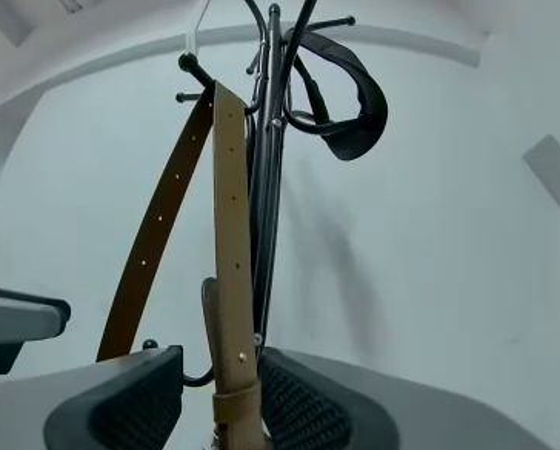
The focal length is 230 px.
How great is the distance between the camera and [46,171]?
624mm

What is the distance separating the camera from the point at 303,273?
524 millimetres

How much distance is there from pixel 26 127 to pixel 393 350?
1813 mm

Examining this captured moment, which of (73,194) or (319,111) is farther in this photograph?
(73,194)

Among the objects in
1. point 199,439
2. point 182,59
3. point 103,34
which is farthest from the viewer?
point 103,34

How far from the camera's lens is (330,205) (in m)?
0.580

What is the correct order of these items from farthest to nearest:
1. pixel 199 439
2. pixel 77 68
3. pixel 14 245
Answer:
pixel 77 68 → pixel 14 245 → pixel 199 439

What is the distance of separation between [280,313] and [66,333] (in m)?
0.601

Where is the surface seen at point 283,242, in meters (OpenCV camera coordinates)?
(0.010, 0.041, 0.547)

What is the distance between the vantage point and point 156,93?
29.00 inches

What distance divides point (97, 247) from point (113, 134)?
1.432 feet

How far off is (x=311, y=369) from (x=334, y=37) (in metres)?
1.143

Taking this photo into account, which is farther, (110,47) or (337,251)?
(110,47)

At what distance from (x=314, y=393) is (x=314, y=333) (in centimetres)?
45.3

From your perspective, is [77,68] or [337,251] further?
[77,68]

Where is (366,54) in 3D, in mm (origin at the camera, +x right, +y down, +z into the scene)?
(365, -641, 803)

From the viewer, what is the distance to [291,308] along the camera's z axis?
1.628 ft

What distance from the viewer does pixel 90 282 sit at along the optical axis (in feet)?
1.608

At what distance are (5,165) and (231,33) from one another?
1.318m

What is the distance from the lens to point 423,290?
0.516m

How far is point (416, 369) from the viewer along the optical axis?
1.499 feet

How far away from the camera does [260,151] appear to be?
10.44 inches

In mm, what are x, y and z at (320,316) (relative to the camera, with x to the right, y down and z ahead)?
(93, 194, 492)
